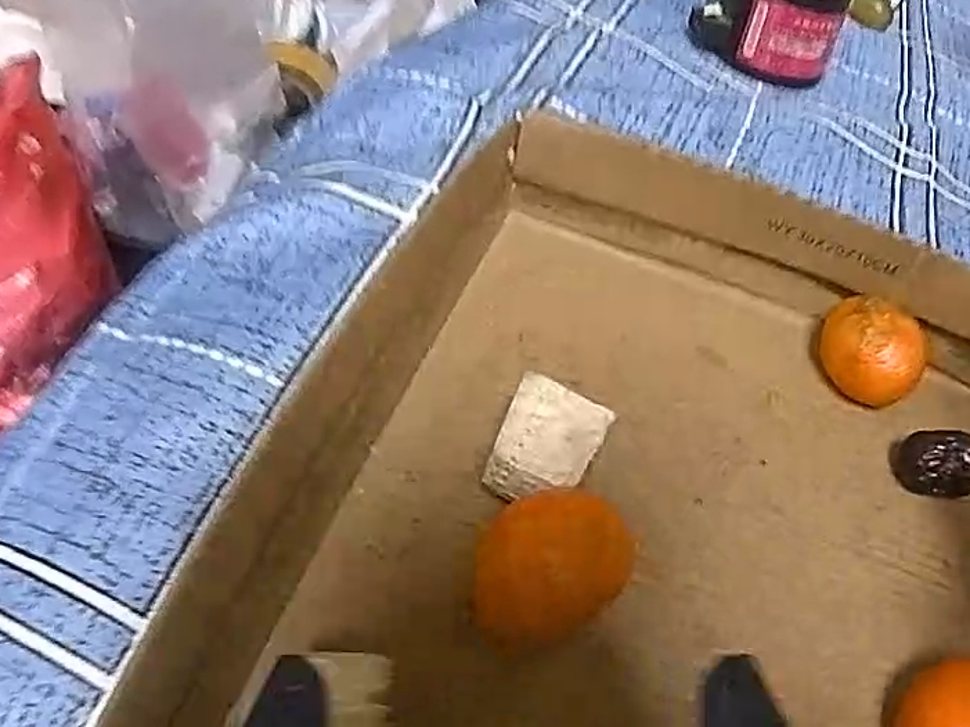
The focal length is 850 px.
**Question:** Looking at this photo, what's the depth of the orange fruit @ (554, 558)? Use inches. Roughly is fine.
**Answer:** 6 in

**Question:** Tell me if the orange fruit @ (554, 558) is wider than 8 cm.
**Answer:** nope

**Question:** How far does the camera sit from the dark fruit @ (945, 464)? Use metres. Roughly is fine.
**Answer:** 0.21 m

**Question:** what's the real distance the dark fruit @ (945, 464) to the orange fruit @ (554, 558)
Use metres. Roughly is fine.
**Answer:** 0.12 m

